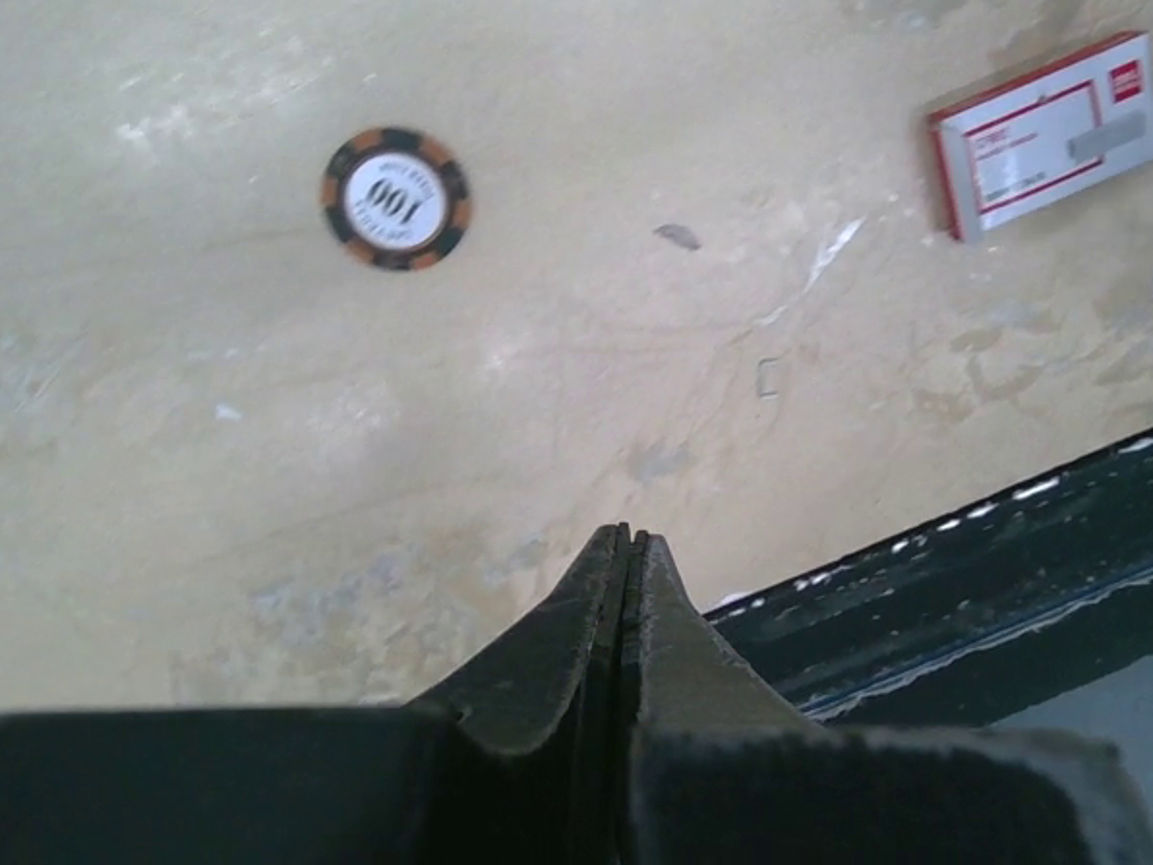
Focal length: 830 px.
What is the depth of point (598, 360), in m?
0.267
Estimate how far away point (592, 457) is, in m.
0.281
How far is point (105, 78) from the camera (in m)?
0.209
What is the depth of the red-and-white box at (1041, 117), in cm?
26.6
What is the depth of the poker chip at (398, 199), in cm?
22.6
